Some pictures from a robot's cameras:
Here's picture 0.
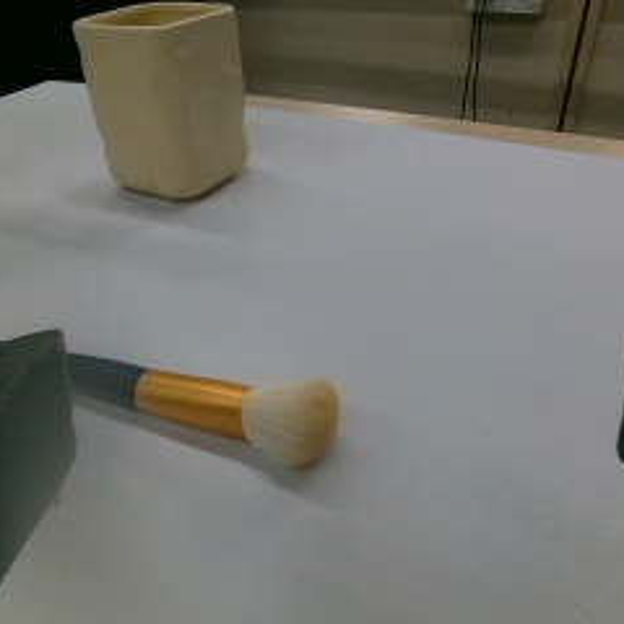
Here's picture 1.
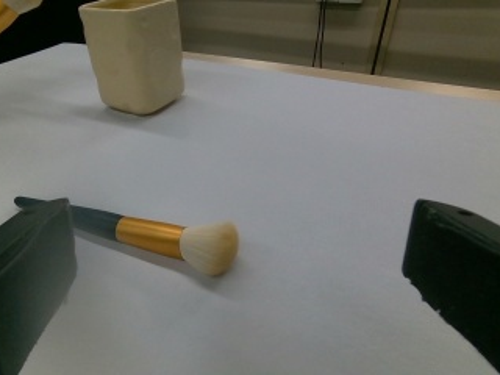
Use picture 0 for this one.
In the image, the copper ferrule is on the left.
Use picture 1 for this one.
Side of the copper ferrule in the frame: left.
